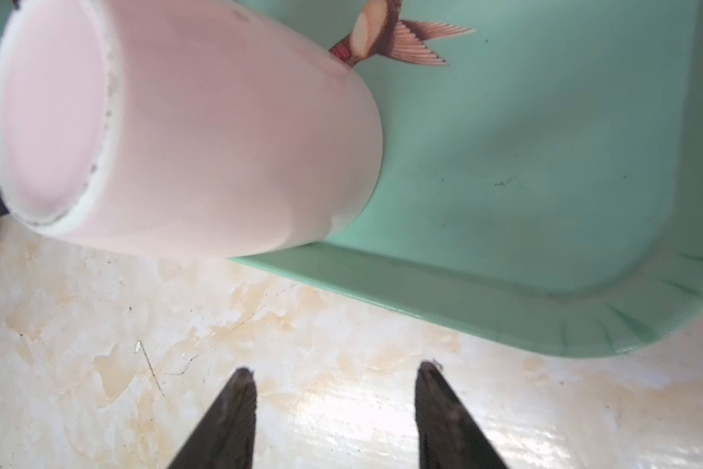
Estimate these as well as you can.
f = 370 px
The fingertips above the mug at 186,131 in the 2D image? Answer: no
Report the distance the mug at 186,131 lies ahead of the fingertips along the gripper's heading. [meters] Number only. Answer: 0.018
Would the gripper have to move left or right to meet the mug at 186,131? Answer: left
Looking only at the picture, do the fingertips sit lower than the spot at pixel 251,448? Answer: no
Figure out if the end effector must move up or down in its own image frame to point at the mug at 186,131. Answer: up
